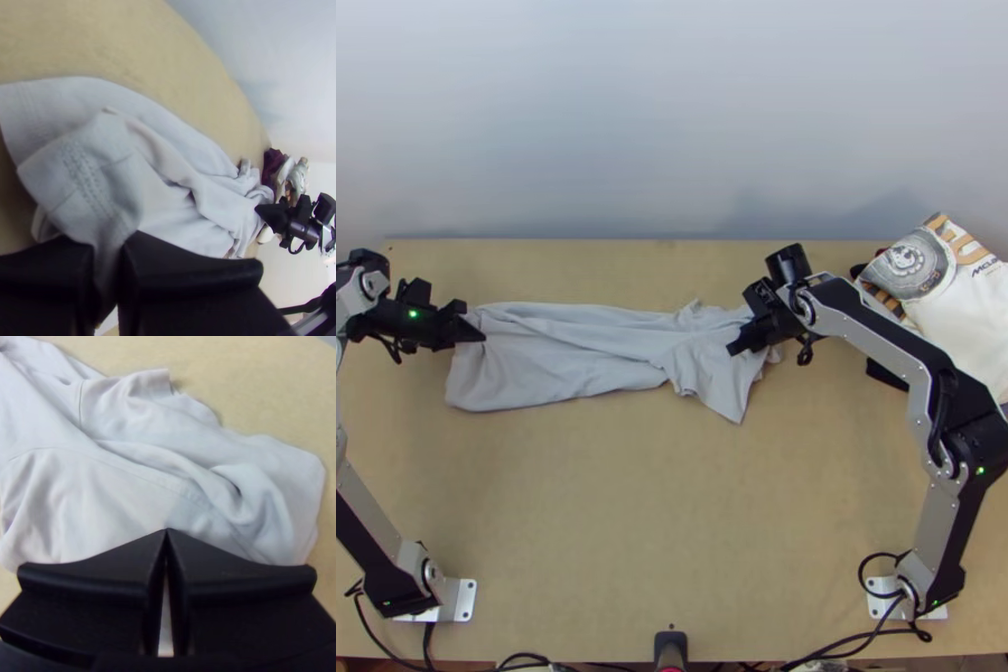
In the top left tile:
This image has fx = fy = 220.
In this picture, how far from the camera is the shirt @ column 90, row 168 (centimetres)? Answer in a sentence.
In this image, the depth of the shirt @ column 90, row 168 is roughly 8.4 cm.
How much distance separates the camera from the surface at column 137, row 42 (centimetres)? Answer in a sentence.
Looking through the camera, the surface at column 137, row 42 is about 18.2 cm away.
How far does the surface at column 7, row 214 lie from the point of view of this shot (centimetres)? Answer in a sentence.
The surface at column 7, row 214 has a depth from the camera of 9.7 cm.
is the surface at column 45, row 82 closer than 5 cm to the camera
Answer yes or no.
No.
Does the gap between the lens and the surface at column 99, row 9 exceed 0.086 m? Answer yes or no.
Yes.
